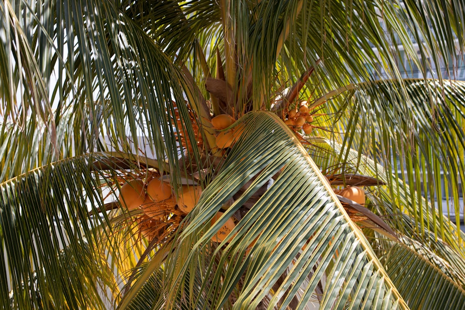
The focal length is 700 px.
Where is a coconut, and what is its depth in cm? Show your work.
Position in the image: (132, 194)
Edges: (127, 207), (137, 178)
Apparent size = √((137 - 127)² + (207 - 178)²) = 31 px
True size ≈ 20.5 cm
Depth = focal length × true size / apparent size = 700 × 20.5 / 31 = 462.9 cm
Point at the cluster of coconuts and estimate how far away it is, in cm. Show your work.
Position in the image: (163, 203)
Edges: (120, 192), (235, 225)
Apparent size = √((235 - 120)² + (225 - 192)²) = 120 px
True size ≈ 78.9 cm
Depth = focal length × true size / apparent size = 700 × 78.9 / 120 = 460.3 cm
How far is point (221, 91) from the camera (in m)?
4.709
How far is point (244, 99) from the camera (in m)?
4.686
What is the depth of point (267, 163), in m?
3.608
